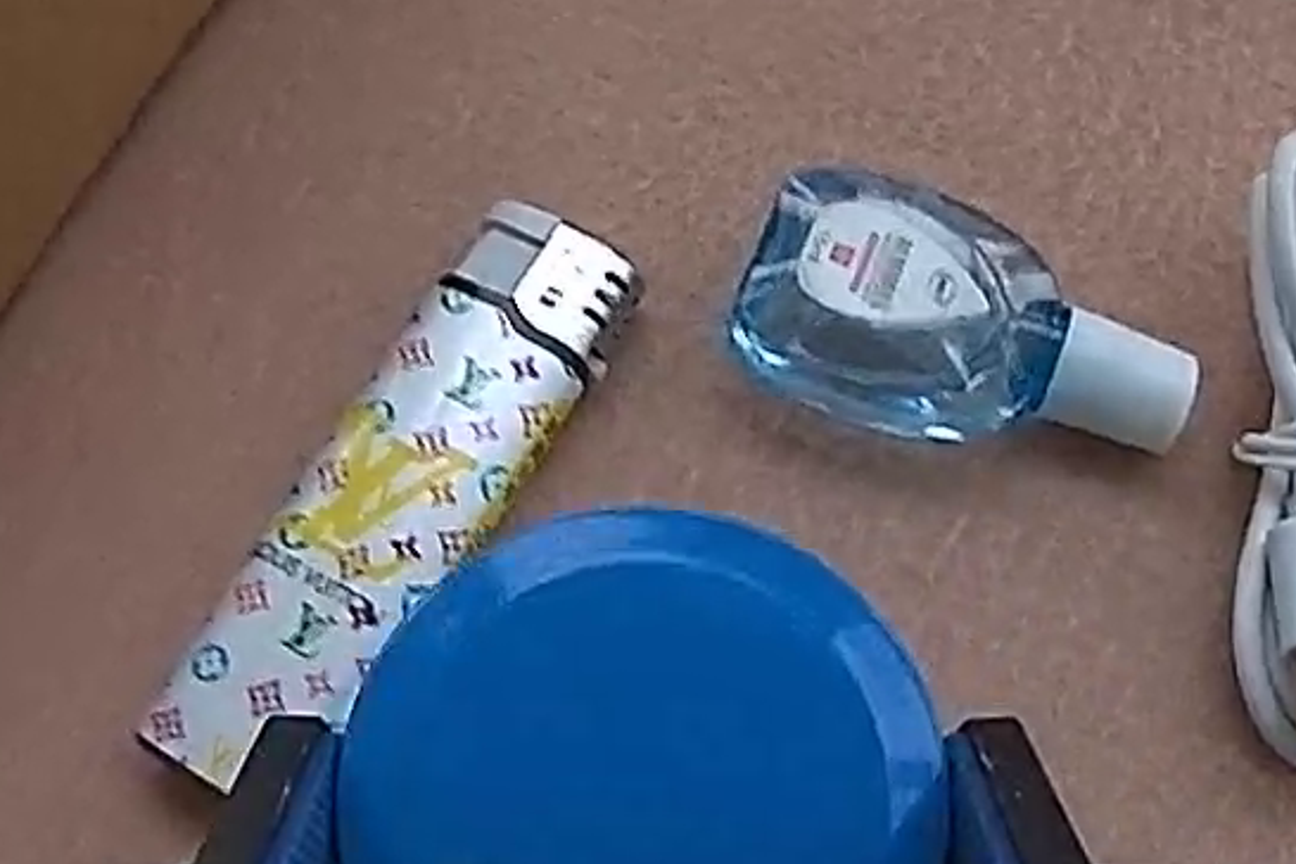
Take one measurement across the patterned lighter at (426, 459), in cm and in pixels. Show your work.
Physical size ≈ 8.1 cm
Endpoints: (202, 786), (584, 231)
Size in the image = sqrt((584 - 202)^2 + (786 - 231)^2) = 674 px
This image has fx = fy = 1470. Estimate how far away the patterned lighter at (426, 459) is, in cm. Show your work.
Distance = focal length * physical size / size in the image = 1470 * 8.1 / 674 = 17.7 cm
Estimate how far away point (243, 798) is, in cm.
10.0
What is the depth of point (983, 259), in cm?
16.9
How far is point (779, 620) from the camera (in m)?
0.108
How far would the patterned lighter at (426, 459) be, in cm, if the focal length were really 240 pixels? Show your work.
Distance = focal length * physical size / size in the image = 240 * 8.1 / 674 = 2.9 cm
